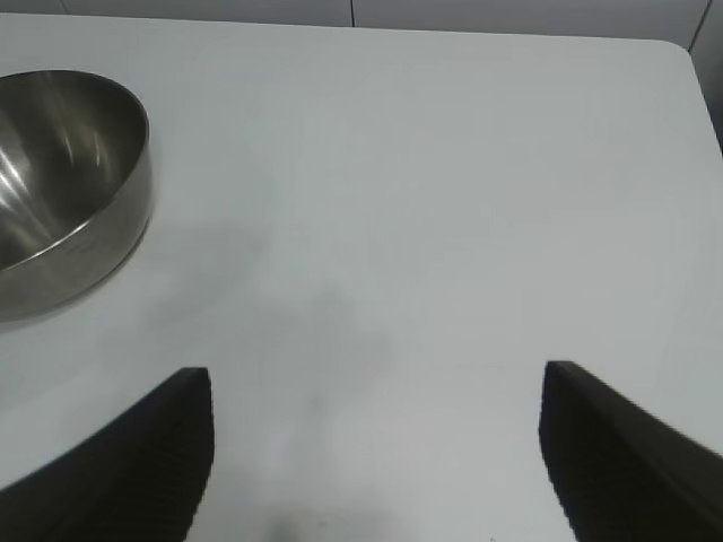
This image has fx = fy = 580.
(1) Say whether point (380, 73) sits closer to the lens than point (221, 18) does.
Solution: yes
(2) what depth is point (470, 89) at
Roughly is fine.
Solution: 22in or so.
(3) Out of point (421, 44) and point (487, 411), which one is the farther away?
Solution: It's point (421, 44).
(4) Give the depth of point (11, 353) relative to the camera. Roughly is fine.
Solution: Close to 14in.
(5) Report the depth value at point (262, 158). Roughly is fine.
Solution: 19in.
